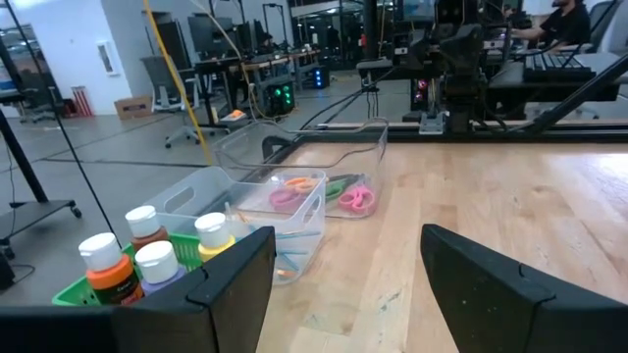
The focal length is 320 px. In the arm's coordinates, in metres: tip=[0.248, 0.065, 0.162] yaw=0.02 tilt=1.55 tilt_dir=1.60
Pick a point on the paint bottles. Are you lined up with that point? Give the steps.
Paint bottles: pixel (147, 257)
Going straight down, the gripper lands: below the picture
Gap right in the picture ≈ -0.147 m
Gap up in the picture ≈ 0.105 m
Picture right, in the arm's axes = (cos(yaw), sin(yaw)) = (cos(0.02), sin(0.02)) = (1.000, 0.020)
Picture up, in the arm's axes = (-sin(yaw), cos(yaw)) = (-0.020, 1.000)
Move = gap right × picture right + gap up × picture up = -0.147 × (1.000, 0.020) + 0.105 × (-0.020, 1.000) = (-0.149, 0.102) m
New position = tip + move = (0.248, 0.065) + (-0.149, 0.102) = (0.099, 0.167) m
Distance to move = √((-0.149)² + 0.102²) = 0.181 m
Lined up (within 0.02 m)? 0.181 ≥ 0.02, so no
